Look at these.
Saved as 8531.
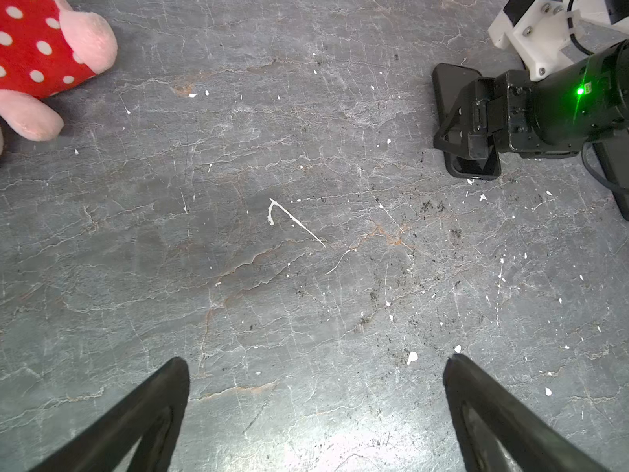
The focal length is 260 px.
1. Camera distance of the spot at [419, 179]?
30.1 centimetres from the camera.
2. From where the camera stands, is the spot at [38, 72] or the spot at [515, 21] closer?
The spot at [38, 72] is closer to the camera.
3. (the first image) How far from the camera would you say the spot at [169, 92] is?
It's roughly 25.9 centimetres from the lens.
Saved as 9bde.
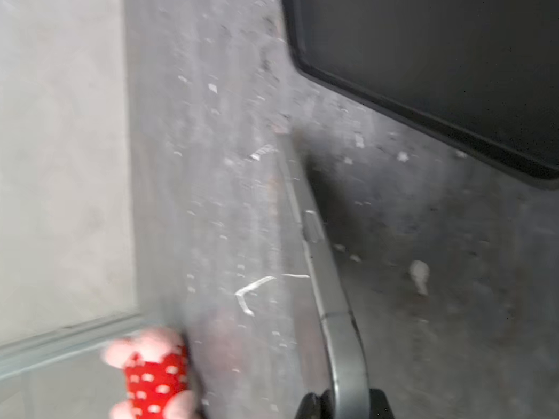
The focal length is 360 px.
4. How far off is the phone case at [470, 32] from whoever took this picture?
I'd estimate 10.9 centimetres.
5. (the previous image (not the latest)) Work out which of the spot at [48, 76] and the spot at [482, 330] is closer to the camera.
The spot at [48, 76], by the look of it.
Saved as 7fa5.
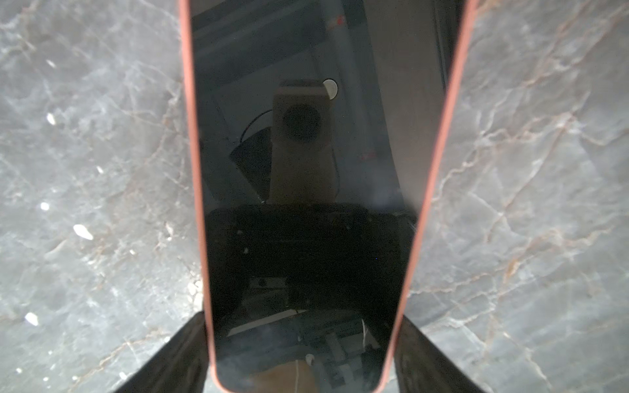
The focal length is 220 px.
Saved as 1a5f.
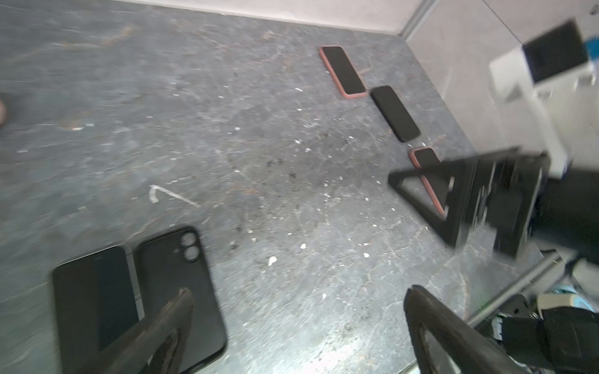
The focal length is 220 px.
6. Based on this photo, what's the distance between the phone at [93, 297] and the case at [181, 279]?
The distance is about 8.4 centimetres.
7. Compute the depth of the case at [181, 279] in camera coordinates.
Depth: 27.3 centimetres.
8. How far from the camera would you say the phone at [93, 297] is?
About 24.1 centimetres.
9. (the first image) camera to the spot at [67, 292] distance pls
Its depth is about 20.5 centimetres.
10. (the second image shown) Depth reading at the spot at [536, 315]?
The camera is 10.1 centimetres from the spot at [536, 315].
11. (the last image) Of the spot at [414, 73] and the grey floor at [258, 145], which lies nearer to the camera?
The grey floor at [258, 145], by the look of it.
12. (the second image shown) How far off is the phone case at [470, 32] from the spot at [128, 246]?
About 68.8 centimetres, straight-line.
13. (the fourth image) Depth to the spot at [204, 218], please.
Looks like 31.0 centimetres.
